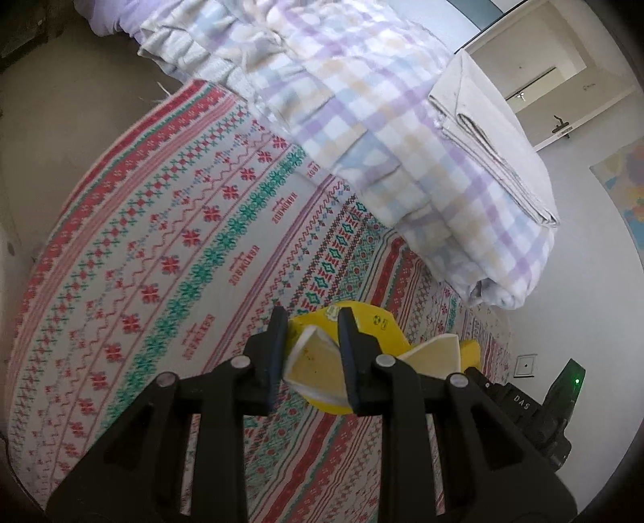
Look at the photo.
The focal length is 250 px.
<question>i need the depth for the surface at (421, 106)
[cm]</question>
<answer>19.0</answer>
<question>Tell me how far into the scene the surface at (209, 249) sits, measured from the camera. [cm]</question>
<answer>18.1</answer>
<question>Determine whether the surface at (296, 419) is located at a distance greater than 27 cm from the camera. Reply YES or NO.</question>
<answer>NO</answer>
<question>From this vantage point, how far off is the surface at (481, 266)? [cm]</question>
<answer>24.8</answer>
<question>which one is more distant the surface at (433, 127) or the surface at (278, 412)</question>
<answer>surface at (433, 127)</answer>
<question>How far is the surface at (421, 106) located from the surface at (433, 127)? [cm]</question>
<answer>2.4</answer>
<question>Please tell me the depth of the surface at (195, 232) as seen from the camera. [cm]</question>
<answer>17.8</answer>
